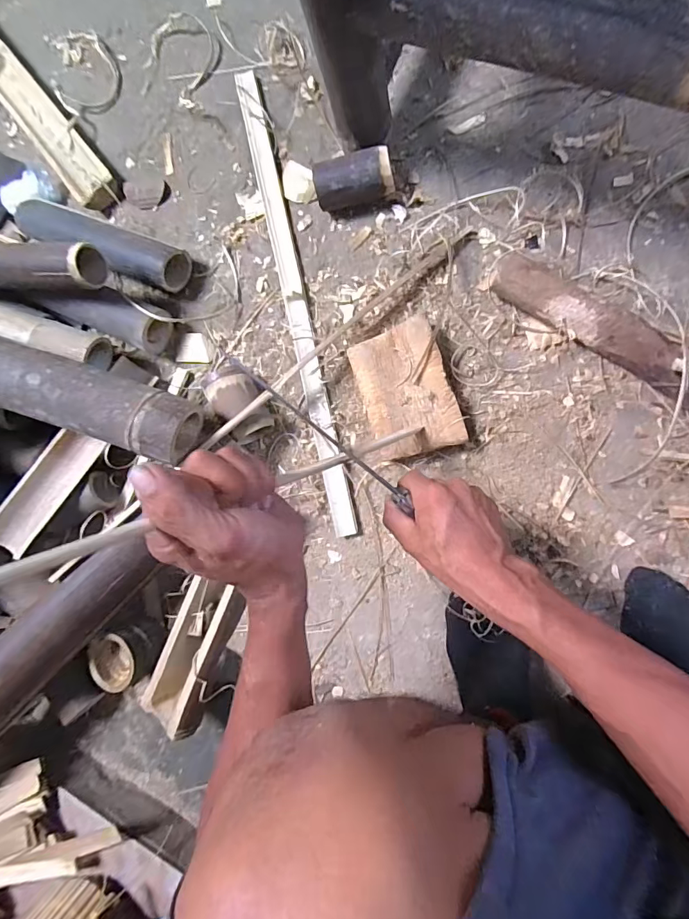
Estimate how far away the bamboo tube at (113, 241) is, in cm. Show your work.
Edge pixels: (16, 208), (191, 277)
True size ≈ 28.3 cm
Size in pixels = √((191 - 16)² + (277 - 208)²) = 188 px
Focal length ≈ 440 px
Distance from the camera = focal length × true size / size in pixels = 440 × 28.3 / 188 = 66.2 cm
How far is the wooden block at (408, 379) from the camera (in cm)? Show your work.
Edge pixels: (388, 329), (431, 453)
True size ≈ 17.3 cm
Size in pixels = √((431 - 388)² + (453 - 329)²) = 131 px
Distance from the camera = focal length × true size / size in pixels = 440 × 17.3 / 131 = 58.1 cm
